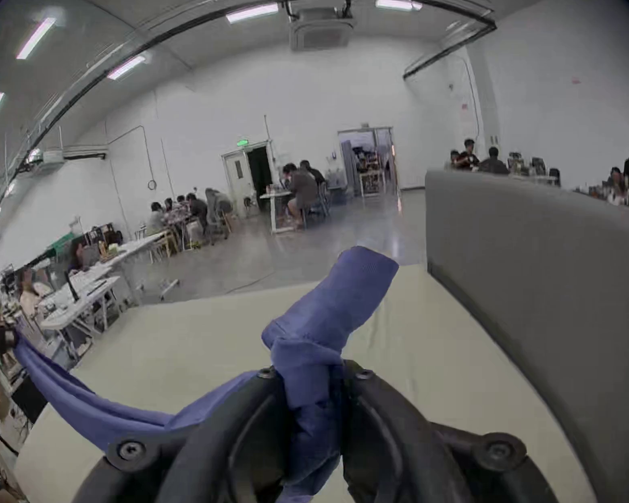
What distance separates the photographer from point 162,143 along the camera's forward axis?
5.82 m

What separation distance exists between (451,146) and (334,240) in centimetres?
609.4

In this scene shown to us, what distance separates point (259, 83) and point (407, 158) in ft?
16.66

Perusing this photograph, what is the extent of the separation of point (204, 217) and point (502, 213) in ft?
15.56

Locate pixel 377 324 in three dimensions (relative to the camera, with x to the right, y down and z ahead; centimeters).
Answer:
(24.2, 27.9, 83.3)

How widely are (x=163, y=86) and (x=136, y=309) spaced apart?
25.887ft

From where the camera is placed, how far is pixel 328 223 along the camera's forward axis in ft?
15.13

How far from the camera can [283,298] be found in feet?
3.72

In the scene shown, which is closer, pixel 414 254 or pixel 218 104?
pixel 414 254

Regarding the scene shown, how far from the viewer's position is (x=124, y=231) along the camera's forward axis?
6.63 meters

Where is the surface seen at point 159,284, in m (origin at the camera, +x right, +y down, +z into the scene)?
(-2.335, 0.470, 2.931)

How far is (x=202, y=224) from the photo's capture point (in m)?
4.36

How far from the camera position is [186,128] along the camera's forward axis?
5.77m

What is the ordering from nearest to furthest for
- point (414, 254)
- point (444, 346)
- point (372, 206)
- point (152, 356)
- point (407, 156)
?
1. point (444, 346)
2. point (152, 356)
3. point (414, 254)
4. point (372, 206)
5. point (407, 156)

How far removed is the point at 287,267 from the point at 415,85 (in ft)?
23.28

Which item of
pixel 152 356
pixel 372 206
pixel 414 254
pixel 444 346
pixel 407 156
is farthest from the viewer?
pixel 407 156

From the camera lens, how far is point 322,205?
4.55 metres

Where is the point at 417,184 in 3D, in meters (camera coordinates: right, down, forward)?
(3.351, -2.219, 6.825)

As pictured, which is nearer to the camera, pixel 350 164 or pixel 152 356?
pixel 152 356

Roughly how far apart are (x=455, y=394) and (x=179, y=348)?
106.4 centimetres

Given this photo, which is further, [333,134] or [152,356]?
[333,134]

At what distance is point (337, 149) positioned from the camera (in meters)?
6.37

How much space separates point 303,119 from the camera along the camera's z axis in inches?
236.78
